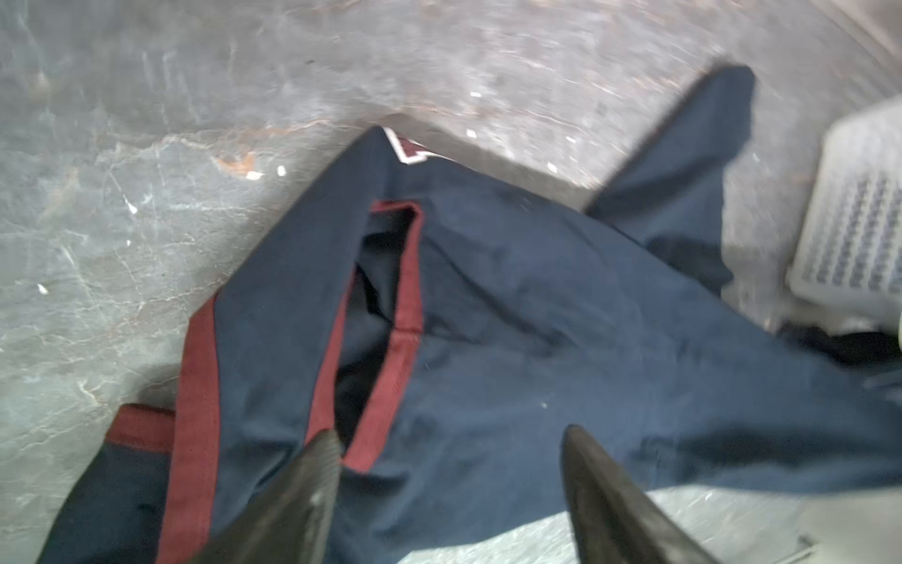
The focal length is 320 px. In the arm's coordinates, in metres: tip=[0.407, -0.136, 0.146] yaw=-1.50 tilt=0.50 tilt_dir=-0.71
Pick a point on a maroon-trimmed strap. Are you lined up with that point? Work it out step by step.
Maroon-trimmed strap: pixel (142, 429)
Where the gripper would land: (386, 346)
Offset right in the image ≈ -0.126 m
Offset up in the image ≈ -0.037 m
Image right, in the arm's axes = (cos(yaw), sin(yaw)) = (cos(-1.50), sin(-1.50)) = (0.071, -0.997)
Image up, in the arm's axes = (-sin(yaw), cos(yaw)) = (0.997, 0.071)
Move = offset right × image right + offset up × image up = -0.126 × (0.071, -0.997) + (-0.037) × (0.997, 0.071) = (-0.046, 0.123) m
Goal = tip + move = (0.407, -0.136) + (-0.046, 0.123) = (0.361, -0.013) m
Length of the move = √((-0.046)² + 0.123²) = 0.131 m
Lined up (within 0.02 m)? 0.131 ≥ 0.02, so no
